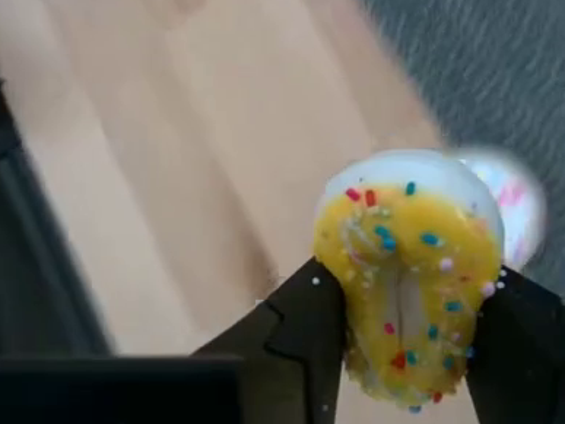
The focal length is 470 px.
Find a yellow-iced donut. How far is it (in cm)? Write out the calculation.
Location: (410, 277)
Edges: (347, 298), (501, 253)
Span in pixels = √((501 - 347)² + (298 - 253)²) = 160 px
Actual span ≈ 2.8 cm
Distance from the camera = focal length · actual span / span in pixels = 470 · 2.8 / 160 = 8.2 cm
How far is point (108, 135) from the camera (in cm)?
22.7
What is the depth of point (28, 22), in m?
0.241
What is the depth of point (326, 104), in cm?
20.3
